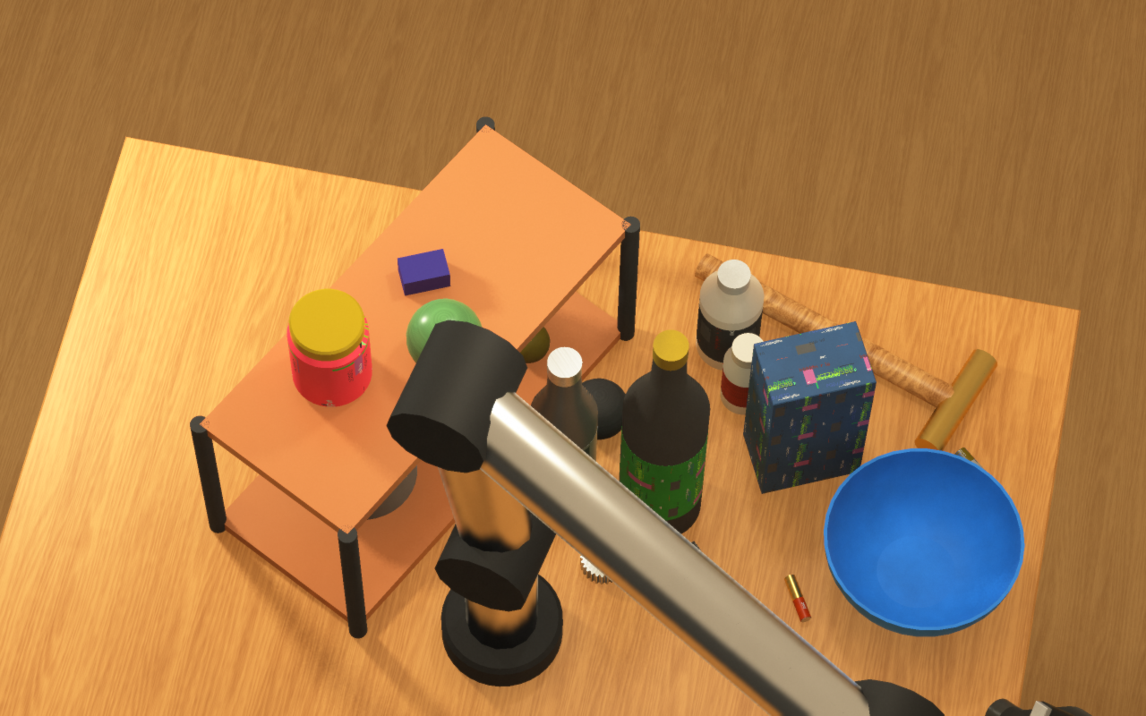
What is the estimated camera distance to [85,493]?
3.143 meters

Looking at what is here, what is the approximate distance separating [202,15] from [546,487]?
6.009 feet

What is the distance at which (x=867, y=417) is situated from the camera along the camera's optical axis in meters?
3.062

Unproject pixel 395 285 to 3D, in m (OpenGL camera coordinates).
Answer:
(-0.156, 0.064, -3.018)

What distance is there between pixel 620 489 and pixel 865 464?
1.473 ft

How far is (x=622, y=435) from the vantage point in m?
3.008

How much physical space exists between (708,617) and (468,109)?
172.6 cm

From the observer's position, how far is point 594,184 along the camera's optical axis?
4256 mm

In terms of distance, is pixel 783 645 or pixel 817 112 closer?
pixel 783 645

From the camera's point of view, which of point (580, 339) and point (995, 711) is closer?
point (995, 711)

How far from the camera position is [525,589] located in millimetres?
2877

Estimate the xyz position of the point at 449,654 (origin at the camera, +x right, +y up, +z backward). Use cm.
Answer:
(-10.9, -26.3, -305.5)

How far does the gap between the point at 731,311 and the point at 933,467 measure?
0.756ft

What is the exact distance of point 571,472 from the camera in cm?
267.8

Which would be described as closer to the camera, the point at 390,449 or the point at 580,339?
the point at 390,449

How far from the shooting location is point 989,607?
301.5 centimetres

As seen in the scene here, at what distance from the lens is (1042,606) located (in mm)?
3993
